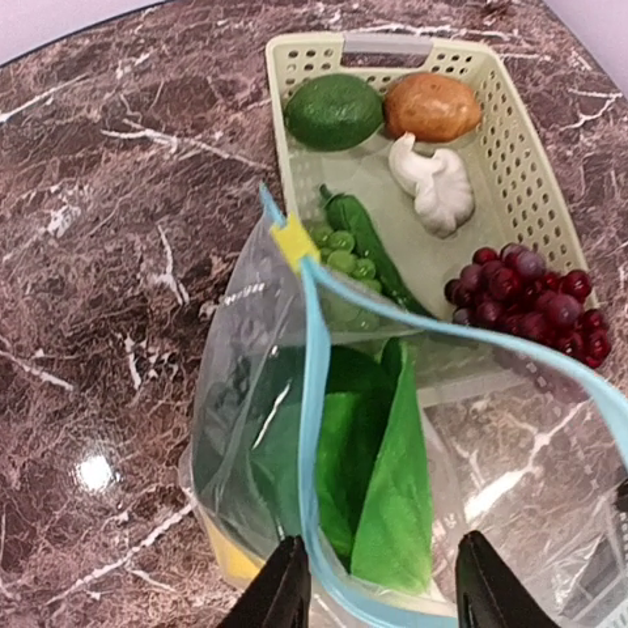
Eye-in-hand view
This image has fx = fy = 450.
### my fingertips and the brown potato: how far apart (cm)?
35cm.

